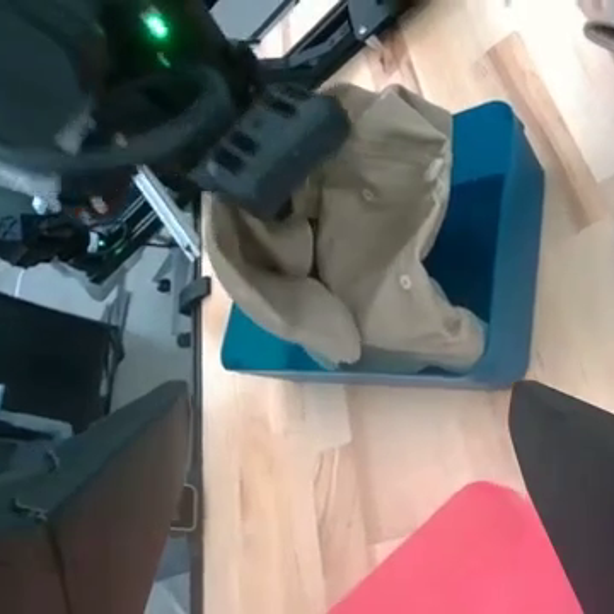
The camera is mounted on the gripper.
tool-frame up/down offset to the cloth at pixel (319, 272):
down by 4.3 centimetres
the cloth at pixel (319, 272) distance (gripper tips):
24.3 centimetres
